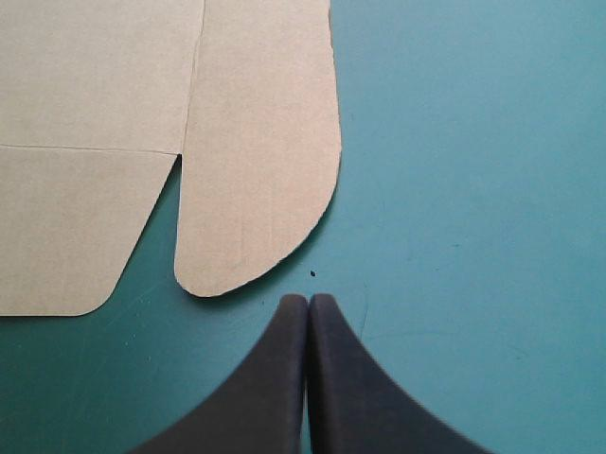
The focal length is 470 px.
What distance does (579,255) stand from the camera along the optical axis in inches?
10.24

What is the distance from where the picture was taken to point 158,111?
0.31 m

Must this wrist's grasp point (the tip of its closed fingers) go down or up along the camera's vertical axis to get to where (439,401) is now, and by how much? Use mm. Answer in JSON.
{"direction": "down", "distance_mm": 62}

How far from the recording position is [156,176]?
0.28 metres

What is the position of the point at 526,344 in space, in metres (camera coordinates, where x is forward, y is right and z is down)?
(0.237, 0.113, 0.070)

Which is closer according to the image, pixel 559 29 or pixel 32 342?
pixel 32 342

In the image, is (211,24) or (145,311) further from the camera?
(211,24)

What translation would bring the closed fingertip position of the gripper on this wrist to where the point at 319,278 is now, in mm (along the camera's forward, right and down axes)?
(131, 8, 8)

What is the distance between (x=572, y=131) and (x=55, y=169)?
1.061ft

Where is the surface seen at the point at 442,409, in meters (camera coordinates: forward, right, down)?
(0.223, 0.066, 0.097)

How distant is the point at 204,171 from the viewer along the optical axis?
28.6cm

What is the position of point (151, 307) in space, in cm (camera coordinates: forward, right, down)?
(24.6, -7.9, 5.4)

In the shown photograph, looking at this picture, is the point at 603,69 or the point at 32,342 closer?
the point at 32,342

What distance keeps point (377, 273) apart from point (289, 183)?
7.5 centimetres

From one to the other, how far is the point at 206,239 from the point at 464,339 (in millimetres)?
146

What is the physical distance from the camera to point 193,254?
25.8cm

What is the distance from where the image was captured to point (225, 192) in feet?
0.91

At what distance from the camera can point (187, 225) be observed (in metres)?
0.27

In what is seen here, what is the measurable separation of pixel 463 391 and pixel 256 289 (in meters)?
0.11

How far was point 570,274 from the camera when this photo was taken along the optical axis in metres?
0.26

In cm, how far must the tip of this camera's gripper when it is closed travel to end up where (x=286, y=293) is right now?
12.8

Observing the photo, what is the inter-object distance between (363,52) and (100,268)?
226 millimetres

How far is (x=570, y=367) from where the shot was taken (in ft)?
0.76

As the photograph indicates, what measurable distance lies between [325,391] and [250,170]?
218 millimetres

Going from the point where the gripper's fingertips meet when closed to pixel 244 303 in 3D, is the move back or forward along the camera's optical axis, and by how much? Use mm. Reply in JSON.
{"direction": "forward", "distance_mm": 125}
